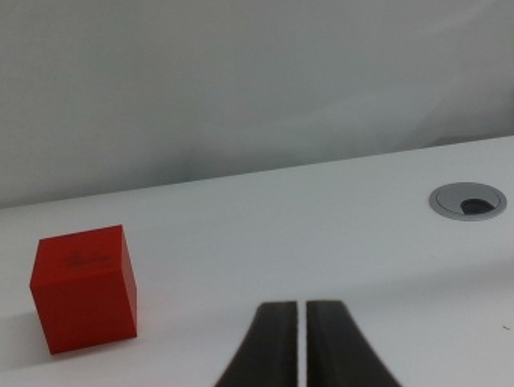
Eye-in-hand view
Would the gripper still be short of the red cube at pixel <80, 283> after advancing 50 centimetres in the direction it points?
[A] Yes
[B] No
B
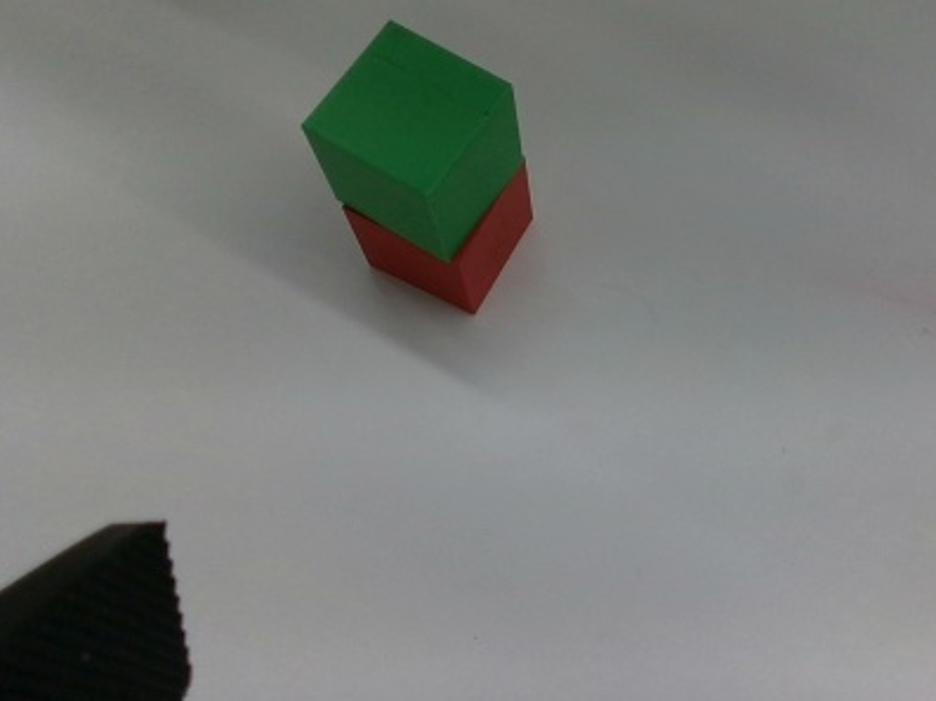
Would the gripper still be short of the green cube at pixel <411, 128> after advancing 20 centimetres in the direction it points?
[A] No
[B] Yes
B
